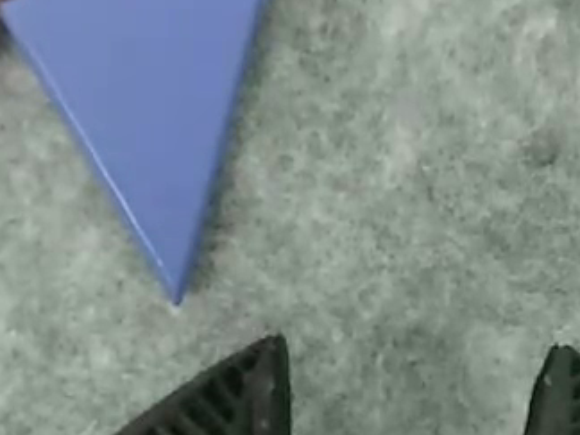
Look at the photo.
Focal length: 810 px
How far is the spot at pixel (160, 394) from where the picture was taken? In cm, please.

12.7 cm from the camera.

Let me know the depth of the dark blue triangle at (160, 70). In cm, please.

Looks like 11.6 cm.

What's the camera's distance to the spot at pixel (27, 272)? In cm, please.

Somewhere near 12.3 cm.

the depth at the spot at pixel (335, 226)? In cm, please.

Maybe 13.1 cm.

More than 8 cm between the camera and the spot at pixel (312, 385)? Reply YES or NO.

YES

